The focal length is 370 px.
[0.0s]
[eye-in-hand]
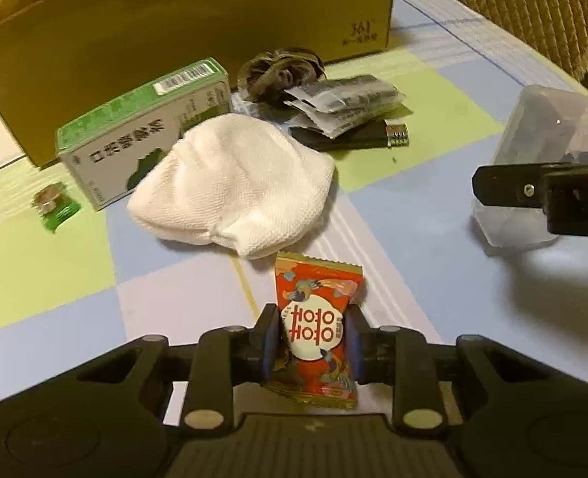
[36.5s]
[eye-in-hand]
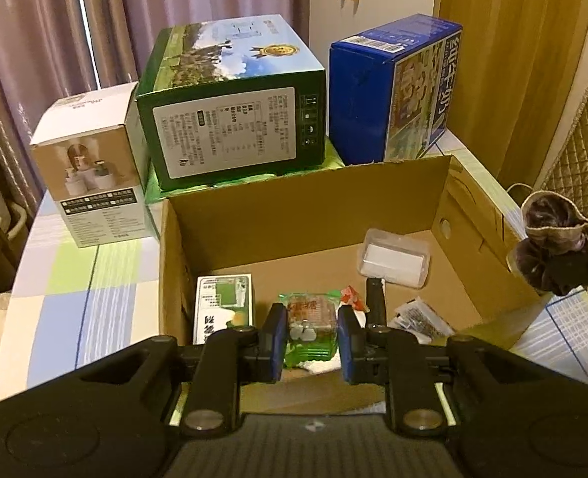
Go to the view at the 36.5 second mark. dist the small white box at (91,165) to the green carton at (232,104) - 7.6 in
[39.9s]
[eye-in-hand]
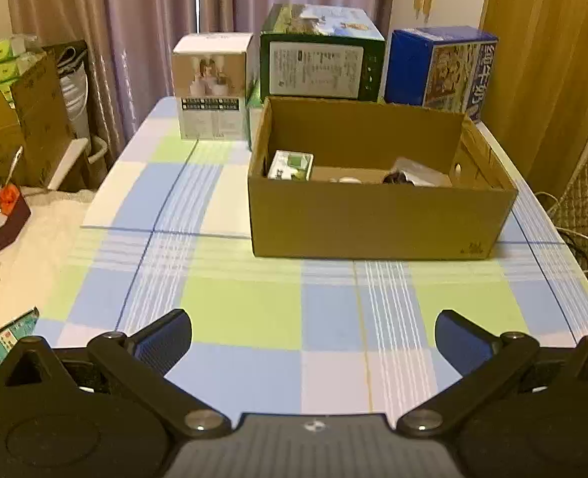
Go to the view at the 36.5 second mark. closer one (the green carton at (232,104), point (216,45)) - the green carton at (232,104)
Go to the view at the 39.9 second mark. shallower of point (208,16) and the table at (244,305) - the table at (244,305)
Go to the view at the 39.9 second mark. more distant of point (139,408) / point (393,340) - point (393,340)
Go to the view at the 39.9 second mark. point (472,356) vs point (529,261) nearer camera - point (472,356)
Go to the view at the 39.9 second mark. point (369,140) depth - 23.5 in
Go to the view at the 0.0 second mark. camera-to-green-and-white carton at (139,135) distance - 8.2 in
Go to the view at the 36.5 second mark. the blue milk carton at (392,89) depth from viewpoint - 16.3 in
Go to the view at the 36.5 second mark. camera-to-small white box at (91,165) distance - 15.9 in
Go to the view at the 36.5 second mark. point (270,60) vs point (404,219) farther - point (404,219)
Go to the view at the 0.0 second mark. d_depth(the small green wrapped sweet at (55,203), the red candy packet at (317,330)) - 3.0 in
